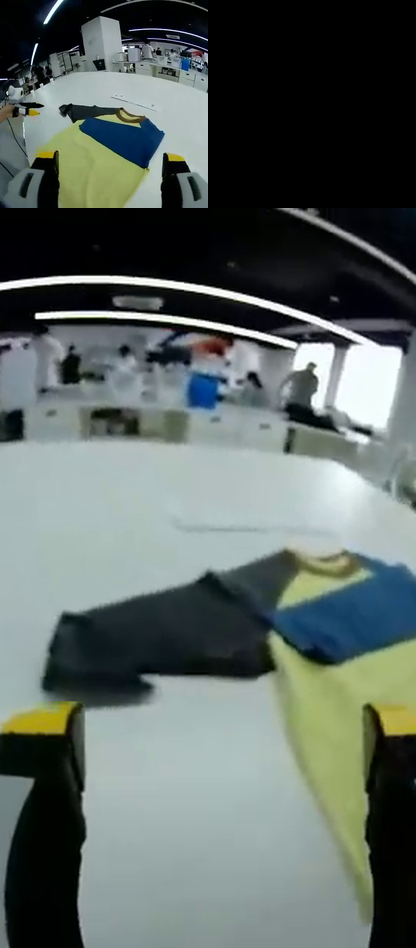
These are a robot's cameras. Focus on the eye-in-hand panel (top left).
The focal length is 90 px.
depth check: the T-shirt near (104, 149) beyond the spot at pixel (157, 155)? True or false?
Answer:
True
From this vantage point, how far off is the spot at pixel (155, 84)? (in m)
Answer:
0.673 metres
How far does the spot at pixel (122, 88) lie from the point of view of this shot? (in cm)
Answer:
66.7 centimetres
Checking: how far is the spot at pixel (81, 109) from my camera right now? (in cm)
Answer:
49.7 centimetres
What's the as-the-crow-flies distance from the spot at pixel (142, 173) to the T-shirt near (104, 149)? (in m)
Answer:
0.143 metres
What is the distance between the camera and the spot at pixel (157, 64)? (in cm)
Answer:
182.3 centimetres
